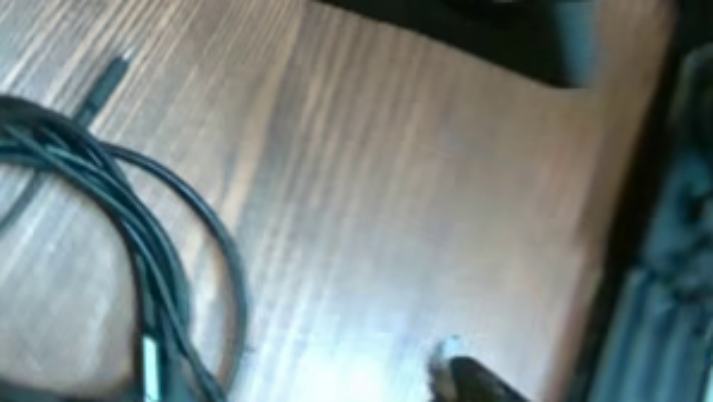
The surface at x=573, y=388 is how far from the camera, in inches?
About 16.0 in

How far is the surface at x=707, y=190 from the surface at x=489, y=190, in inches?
About 4.7 in

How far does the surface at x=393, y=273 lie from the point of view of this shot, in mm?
About 364 mm

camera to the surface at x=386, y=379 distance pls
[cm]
About 35.9 cm

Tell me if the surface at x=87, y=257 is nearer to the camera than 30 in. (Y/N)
Y

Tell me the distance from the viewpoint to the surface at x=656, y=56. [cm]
About 46.6 cm

